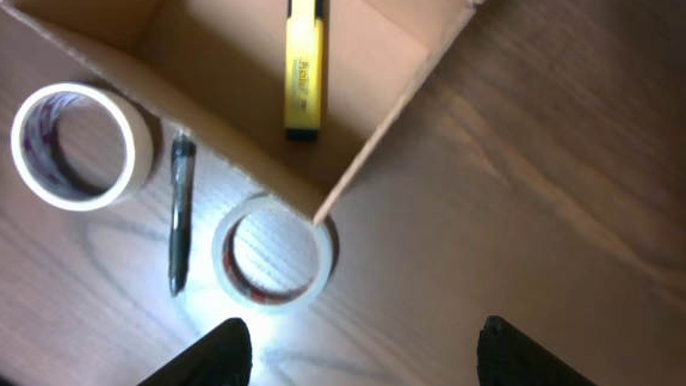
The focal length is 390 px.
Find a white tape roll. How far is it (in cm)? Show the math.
Pixel: (35, 132)
Edge pixels: (81, 85), (81, 210)
Apparent span = 210 − 85 = 125 px
True span ≈ 8.9 cm
Depth = focal length × true span ÷ apparent span = 390 × 8.9 ÷ 125 = 27.8 cm
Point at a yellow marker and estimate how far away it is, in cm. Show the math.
Pixel: (306, 53)
Edge pixels: (286, 66), (321, 66)
Apparent span = 321 − 286 = 35 px
True span ≈ 2.4 cm
Depth = focal length × true span ÷ apparent span = 390 × 2.4 ÷ 35 = 26.7 cm
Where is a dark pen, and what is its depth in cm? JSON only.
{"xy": [183, 147], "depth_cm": 29.3}
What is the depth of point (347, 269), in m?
0.307
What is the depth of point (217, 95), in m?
0.285
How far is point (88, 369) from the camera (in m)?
0.331
